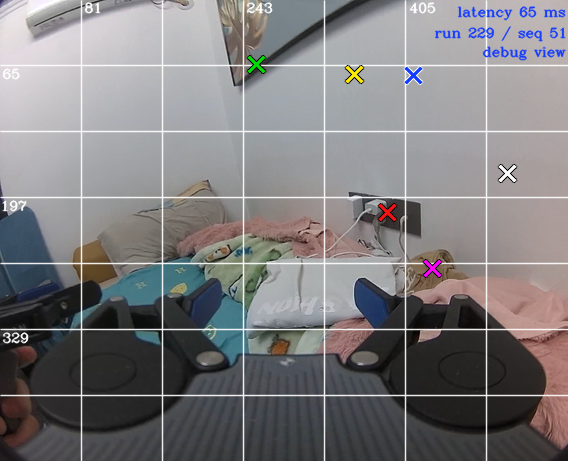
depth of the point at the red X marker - 68.4 centimeters
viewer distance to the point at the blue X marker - 47.4 centimeters
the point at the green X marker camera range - 95.7 centimeters
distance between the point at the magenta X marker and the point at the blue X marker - 42.1 centimeters
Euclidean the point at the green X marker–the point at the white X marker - 98.8 centimeters
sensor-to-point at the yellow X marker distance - 61.6 centimeters
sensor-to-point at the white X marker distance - 37.0 centimeters
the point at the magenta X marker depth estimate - 45.9 centimeters
